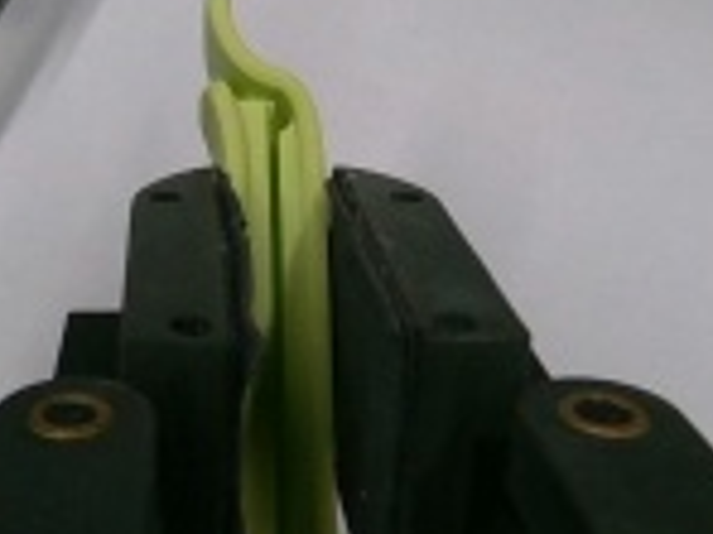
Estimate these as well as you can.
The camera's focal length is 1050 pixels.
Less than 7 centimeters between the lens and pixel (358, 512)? Nope
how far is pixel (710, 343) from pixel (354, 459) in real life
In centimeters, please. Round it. ~9 centimeters
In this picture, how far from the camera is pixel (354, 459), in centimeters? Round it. ~9 centimeters
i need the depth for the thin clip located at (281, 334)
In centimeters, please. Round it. ~9 centimeters
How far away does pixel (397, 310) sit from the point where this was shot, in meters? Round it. ~0.08 meters
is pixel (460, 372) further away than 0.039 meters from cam Yep
